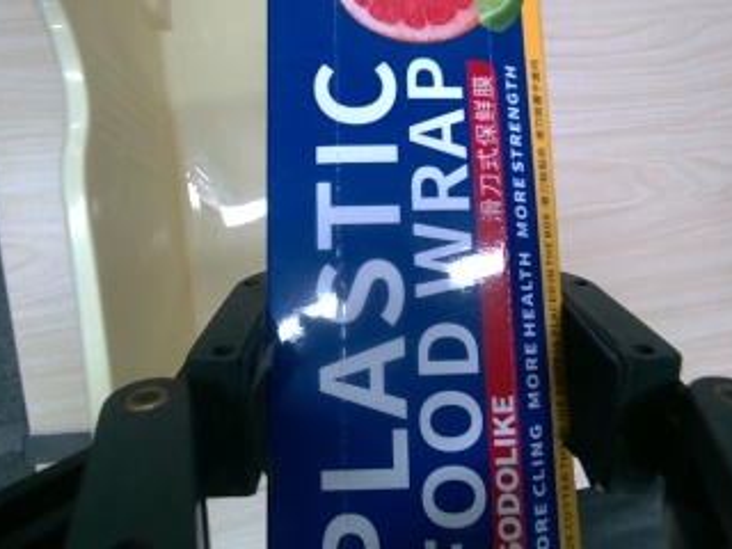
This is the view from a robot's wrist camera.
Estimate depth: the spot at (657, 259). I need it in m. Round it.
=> 0.42 meters.
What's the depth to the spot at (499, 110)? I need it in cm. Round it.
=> 9 centimeters.
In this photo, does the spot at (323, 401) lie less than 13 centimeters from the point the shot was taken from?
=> Yep.
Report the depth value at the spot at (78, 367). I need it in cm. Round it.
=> 35 centimeters.
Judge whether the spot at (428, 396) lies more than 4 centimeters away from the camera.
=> Yep.
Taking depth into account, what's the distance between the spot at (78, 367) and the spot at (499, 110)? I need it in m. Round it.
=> 0.36 meters.
